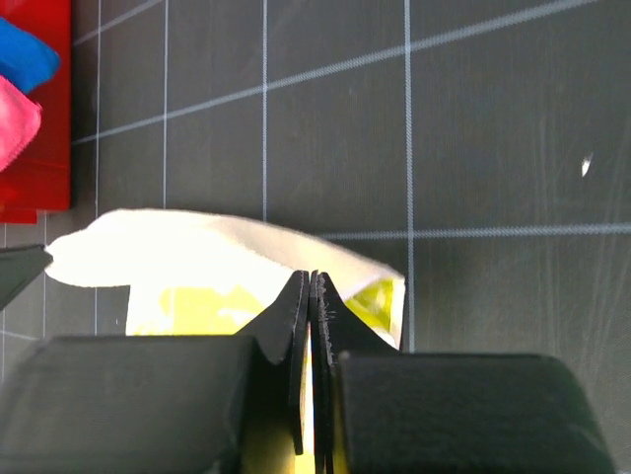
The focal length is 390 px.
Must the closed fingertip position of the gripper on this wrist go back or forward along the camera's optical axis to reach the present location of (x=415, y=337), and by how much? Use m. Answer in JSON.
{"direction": "forward", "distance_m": 0.067}

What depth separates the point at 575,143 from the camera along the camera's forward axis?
17.9 cm

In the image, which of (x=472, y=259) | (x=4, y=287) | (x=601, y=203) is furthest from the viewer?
(x=4, y=287)

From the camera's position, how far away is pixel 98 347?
1.33 inches

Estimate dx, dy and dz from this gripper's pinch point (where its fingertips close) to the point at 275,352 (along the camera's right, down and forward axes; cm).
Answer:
(-0.5, 0.4, -7.7)

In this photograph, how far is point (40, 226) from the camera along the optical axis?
1.444 ft

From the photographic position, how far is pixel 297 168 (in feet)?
0.85

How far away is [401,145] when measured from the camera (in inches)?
8.76

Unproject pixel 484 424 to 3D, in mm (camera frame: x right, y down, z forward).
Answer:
(13, 15, 30)

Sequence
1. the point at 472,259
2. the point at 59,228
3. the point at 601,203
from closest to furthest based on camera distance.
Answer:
the point at 601,203 < the point at 472,259 < the point at 59,228

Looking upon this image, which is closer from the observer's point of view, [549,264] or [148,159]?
[549,264]

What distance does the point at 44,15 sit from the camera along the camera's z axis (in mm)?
384

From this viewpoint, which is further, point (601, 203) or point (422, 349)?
point (422, 349)

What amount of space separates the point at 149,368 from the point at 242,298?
245mm

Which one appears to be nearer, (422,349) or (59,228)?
(422,349)

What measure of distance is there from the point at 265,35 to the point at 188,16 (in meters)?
0.09

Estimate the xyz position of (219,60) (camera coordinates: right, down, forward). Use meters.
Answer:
(-0.076, -0.137, 0.299)

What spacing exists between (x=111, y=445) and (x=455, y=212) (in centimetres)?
20.1

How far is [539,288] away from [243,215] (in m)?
0.19

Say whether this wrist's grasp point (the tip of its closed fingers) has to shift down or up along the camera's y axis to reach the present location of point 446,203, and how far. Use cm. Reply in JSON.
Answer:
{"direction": "up", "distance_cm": 3.6}

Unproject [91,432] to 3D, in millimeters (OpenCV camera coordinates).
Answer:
(-17, 15, 29)

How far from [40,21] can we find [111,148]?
0.15 m

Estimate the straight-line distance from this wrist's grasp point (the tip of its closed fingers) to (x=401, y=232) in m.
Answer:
0.09

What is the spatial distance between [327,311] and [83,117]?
41.3cm

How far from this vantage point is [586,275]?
0.577 feet

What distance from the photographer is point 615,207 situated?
17.1cm

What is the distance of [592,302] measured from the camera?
175 mm
